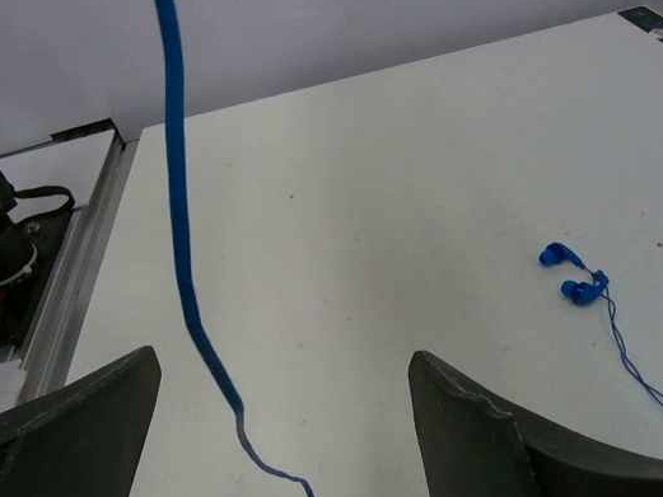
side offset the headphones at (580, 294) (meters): 0.20 to the right
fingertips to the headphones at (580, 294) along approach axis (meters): 0.15
